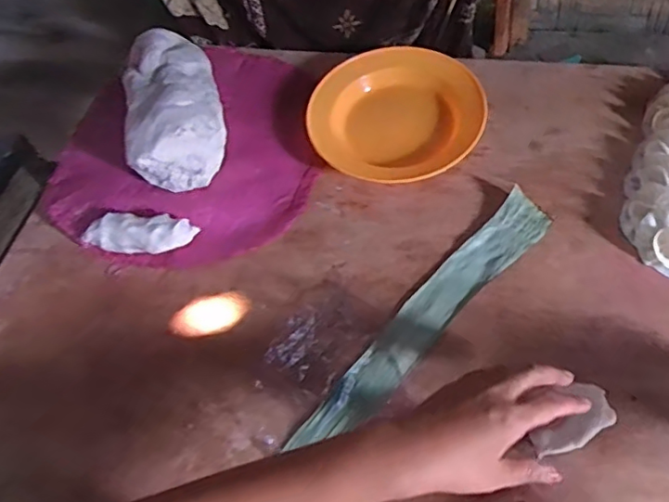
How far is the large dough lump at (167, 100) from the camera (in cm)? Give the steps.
Endpoints: (169, 30), (177, 192)
Real size ≈ 20.3 cm
Size in pixels = √((177 − 169)² + (192 − 30)²) = 162 px
Focal length ≈ 580 px
Depth = focal length × real size ÷ size in pixels = 580 × 20.3 ÷ 162 = 72.7 cm
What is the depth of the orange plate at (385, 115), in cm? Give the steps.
Endpoints: (305, 115), (488, 115)
Real size ≈ 23.4 cm
Size in pixels = 488 − 305 = 183 px
Depth = focal length × real size ÷ size in pixels = 580 × 23.4 ÷ 183 = 74.2 cm
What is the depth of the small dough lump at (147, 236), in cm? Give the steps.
Endpoints: (83, 231), (197, 234)
Real size ≈ 12.6 cm
Size in pixels = √((197 − 83)² + (234 − 231)²) = 114 px
Depth = focal length × real size ÷ size in pixels = 580 × 12.6 ÷ 114 = 64.1 cm
